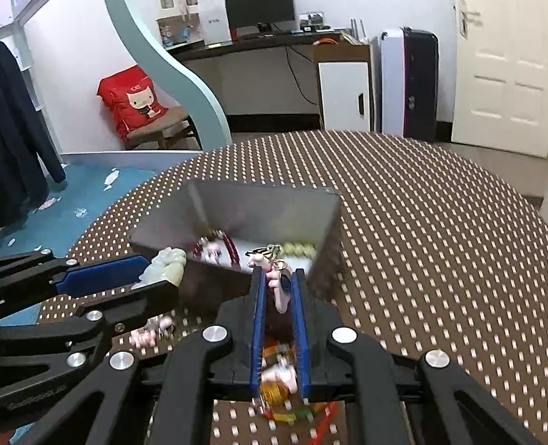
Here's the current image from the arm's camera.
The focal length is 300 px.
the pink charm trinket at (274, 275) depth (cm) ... 13
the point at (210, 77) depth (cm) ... 233
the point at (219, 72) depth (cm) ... 227
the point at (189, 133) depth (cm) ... 186
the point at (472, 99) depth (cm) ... 157
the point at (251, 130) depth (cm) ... 250
